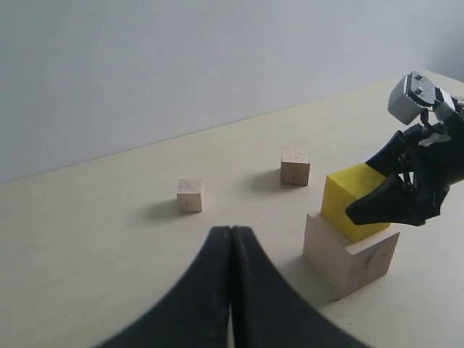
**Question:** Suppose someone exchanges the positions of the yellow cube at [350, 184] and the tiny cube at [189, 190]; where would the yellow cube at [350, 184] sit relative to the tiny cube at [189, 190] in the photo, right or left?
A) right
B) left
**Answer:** B

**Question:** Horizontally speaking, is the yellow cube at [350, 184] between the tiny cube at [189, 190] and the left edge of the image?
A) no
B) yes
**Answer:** A

